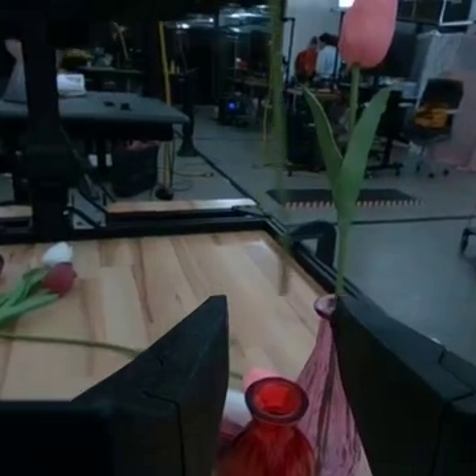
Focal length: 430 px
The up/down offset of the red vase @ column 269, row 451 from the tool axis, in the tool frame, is 14.2 cm down.
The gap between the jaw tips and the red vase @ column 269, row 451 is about 16.7 cm.
